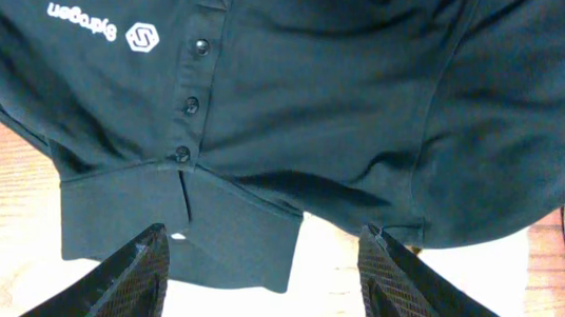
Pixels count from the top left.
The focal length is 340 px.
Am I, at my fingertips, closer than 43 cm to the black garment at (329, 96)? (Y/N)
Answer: Y
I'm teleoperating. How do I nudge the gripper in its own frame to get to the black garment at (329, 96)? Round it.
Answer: Right by 5 cm, then down by 2 cm, then forward by 18 cm
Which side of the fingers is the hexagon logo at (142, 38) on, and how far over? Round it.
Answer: Left by 10 cm
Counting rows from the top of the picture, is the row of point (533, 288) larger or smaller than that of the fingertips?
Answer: Larger
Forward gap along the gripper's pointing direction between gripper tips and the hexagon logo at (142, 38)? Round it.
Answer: 20 cm
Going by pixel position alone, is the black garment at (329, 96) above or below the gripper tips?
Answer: Above
